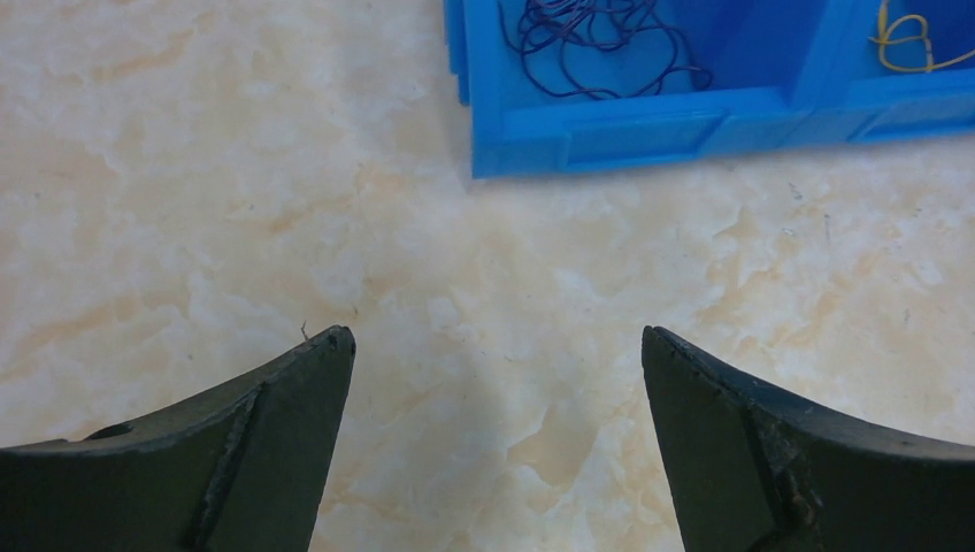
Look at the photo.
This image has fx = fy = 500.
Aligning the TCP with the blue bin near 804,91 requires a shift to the right.
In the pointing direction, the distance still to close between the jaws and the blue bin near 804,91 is 11.5cm.
